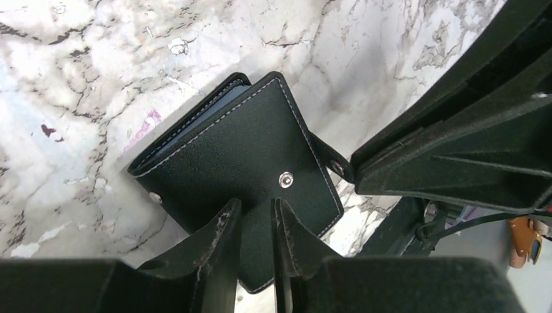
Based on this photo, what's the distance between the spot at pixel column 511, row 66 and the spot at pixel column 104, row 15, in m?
0.163 m
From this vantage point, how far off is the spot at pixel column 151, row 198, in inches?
5.3 in
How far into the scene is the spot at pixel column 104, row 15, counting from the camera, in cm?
11.7 cm
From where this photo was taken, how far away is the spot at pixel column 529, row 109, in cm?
11.0 cm
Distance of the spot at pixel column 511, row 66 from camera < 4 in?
Nope
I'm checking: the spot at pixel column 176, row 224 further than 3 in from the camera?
Yep
